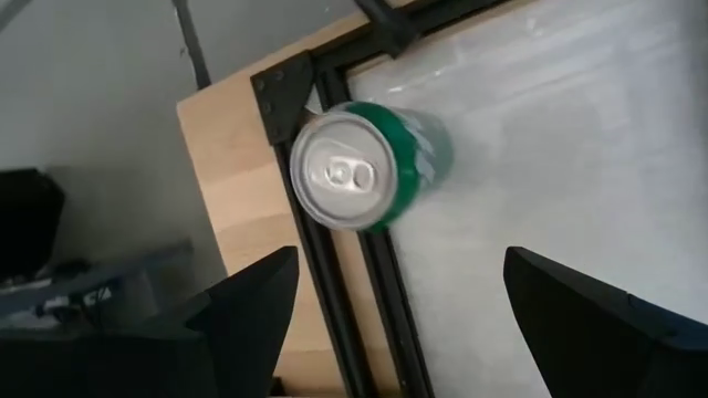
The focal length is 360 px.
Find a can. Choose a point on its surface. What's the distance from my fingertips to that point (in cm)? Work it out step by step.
Where the fingertips would meet: at (390, 265), depth ≈ 11.0 cm
Can: at (365, 154), depth ≈ 16.9 cm
Forward = object depth - fingertip depth = 16.9 - 11.0 = 5.9 cm
Right of the fingertips ≈ -0.6 cm
Down from the fingertips ≈ -4.2 cm
Distance = √(forward² + right² + down²) = √(5.9² + (-0.6)² + (-4.2)²) = 7.3 cm
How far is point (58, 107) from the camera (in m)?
1.569
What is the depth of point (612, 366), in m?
0.063
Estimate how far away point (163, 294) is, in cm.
133.0
